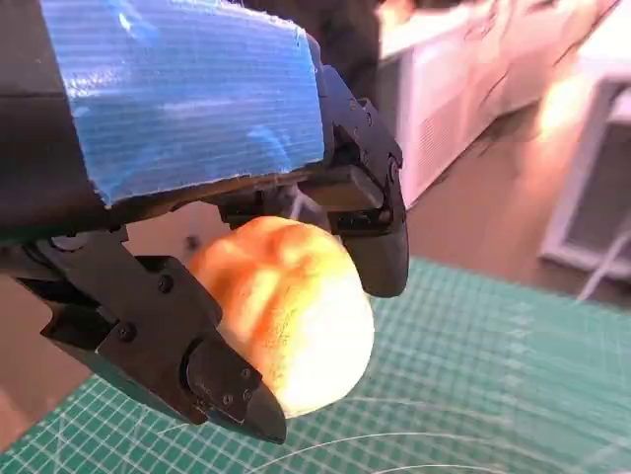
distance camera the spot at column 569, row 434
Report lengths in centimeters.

22.7

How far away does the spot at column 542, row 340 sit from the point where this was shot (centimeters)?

28.5

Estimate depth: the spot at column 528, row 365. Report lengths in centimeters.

26.7

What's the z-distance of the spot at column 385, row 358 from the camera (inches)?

10.9

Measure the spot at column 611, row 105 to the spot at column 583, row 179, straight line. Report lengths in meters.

0.255

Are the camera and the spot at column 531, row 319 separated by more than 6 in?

Yes.

